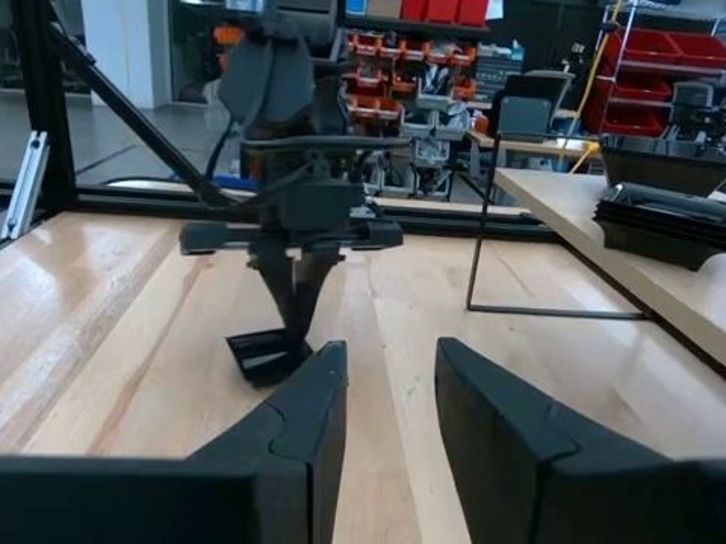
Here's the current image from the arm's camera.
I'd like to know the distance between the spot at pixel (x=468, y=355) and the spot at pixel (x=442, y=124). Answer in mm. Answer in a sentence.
The distance is about 2191 millimeters.
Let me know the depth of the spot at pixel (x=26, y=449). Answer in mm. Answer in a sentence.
The spot at pixel (x=26, y=449) sits about 302 millimeters away.
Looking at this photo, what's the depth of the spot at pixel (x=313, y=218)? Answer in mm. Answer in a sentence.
It's roughly 325 millimeters from the lens.
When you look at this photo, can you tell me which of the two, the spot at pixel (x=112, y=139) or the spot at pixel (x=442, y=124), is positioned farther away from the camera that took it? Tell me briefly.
The spot at pixel (x=112, y=139), I'd say.
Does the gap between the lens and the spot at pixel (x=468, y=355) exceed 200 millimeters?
No.
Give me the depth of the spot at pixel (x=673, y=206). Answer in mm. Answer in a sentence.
It's about 270 millimeters away.
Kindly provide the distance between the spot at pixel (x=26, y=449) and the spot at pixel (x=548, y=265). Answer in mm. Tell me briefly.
Roughly 630 millimeters.
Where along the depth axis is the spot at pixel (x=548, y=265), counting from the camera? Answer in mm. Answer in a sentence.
It's roughly 702 millimeters from the lens.
